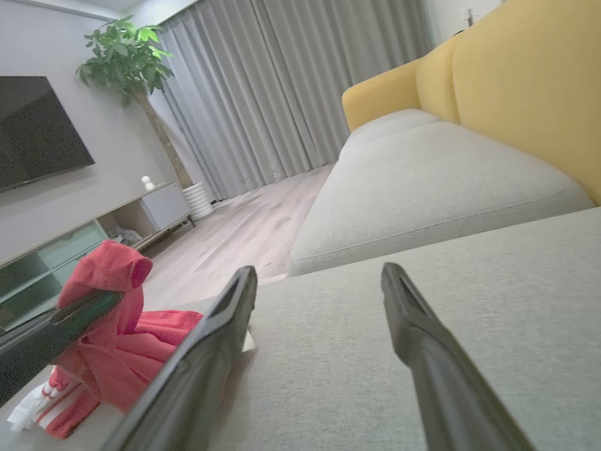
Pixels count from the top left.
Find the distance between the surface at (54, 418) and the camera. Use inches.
11.6 inches
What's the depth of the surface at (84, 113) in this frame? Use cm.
278.5 centimeters
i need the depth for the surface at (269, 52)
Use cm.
348.2 centimeters
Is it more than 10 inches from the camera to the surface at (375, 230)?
yes
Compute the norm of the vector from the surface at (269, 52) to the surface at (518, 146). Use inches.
129.2 inches
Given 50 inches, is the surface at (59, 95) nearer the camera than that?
no
